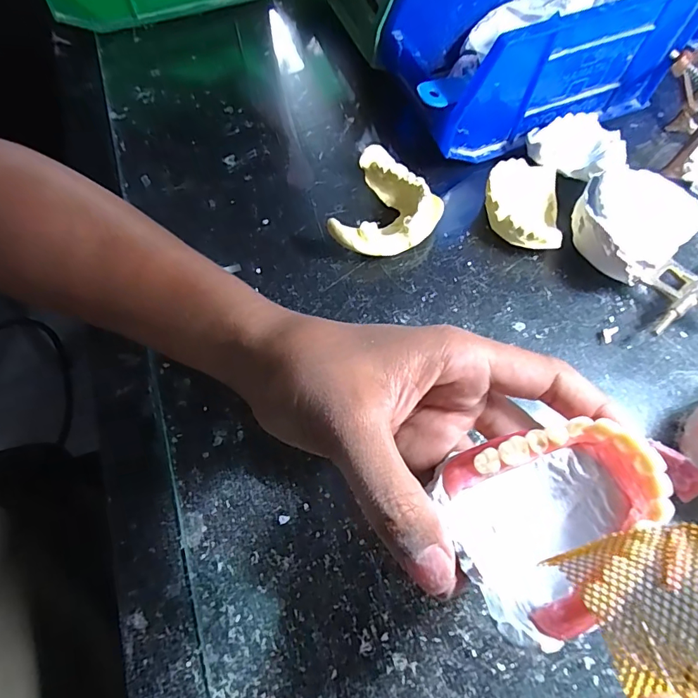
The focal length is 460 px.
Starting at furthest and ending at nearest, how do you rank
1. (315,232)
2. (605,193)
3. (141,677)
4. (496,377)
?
(315,232)
(605,193)
(141,677)
(496,377)

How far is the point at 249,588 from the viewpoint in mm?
214

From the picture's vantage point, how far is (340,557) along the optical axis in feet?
0.72

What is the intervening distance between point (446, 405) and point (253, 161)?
0.740 feet

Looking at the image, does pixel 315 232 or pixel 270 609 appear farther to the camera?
pixel 315 232

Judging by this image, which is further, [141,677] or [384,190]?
[384,190]

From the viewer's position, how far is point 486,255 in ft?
0.93

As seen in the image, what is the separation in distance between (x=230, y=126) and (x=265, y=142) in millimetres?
29

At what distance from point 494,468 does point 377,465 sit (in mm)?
45

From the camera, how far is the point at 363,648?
204 mm

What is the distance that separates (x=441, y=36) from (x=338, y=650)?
368 millimetres

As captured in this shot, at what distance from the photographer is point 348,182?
30.7 centimetres

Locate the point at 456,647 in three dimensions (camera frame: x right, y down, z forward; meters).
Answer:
(0.048, 0.133, 0.205)

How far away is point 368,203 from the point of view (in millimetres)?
304

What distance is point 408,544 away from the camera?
140mm

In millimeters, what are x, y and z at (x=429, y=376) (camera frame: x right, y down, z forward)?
(29, 10, 165)

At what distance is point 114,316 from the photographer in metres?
0.21

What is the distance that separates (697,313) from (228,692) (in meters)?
0.31

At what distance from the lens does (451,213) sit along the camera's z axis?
0.33m

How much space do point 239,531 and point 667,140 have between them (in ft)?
1.24

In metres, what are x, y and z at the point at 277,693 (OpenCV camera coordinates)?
(-0.031, 0.148, 0.198)

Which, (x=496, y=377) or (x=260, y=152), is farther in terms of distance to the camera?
(x=260, y=152)

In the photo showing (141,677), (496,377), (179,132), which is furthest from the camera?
(179,132)
